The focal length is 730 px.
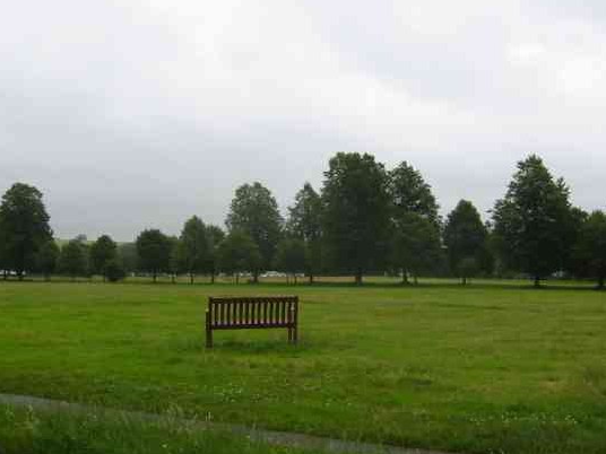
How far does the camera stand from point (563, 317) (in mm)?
27785

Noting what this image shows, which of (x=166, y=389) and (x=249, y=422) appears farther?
(x=166, y=389)

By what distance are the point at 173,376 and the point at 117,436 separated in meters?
5.70

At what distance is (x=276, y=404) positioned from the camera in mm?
9521

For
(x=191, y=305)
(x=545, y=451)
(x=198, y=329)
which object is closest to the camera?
(x=545, y=451)

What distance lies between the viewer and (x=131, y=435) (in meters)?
6.52

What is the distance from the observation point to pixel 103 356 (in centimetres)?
1471

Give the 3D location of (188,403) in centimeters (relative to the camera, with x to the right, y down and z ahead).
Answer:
(-152, 235, 964)

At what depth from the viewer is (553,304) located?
39.3 metres

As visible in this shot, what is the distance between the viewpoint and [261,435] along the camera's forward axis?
7.52 meters

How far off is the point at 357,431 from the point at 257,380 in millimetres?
3935

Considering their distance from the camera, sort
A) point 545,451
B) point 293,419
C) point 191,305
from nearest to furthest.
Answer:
point 545,451
point 293,419
point 191,305

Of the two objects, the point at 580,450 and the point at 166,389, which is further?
the point at 166,389

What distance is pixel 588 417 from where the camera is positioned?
903cm

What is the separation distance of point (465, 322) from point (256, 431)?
61.3 ft

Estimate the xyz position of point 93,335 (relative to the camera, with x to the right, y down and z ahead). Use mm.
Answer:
(-5456, 2840, 18915)

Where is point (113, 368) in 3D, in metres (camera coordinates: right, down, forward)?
(-3.38, 2.53, 12.97)

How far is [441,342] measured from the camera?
18245 millimetres

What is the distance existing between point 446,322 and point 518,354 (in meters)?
9.40

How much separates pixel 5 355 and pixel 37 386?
4.27 meters

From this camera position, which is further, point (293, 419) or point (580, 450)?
point (293, 419)

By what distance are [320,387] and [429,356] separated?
502 centimetres

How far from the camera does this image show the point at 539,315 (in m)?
29.4
